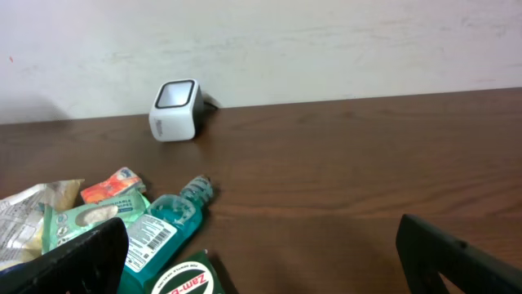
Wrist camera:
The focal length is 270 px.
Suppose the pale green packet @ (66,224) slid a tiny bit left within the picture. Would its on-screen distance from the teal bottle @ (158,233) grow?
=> yes
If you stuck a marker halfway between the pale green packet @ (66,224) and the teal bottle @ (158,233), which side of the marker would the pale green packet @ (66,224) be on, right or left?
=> left
